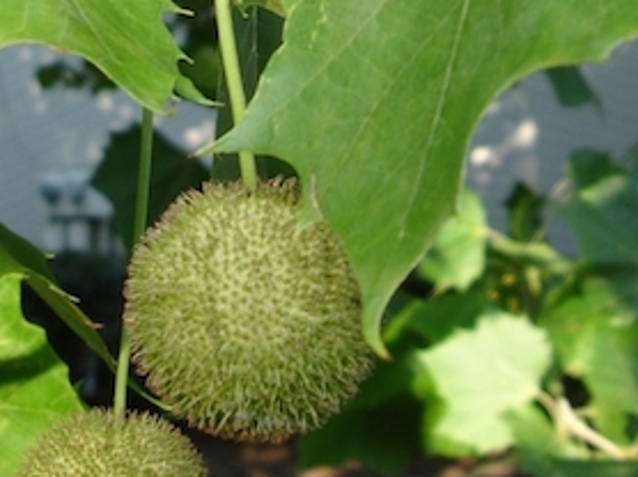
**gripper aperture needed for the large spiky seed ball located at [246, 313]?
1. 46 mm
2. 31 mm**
2. 31 mm

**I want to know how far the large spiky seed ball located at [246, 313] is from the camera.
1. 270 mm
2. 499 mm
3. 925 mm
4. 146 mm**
1. 270 mm

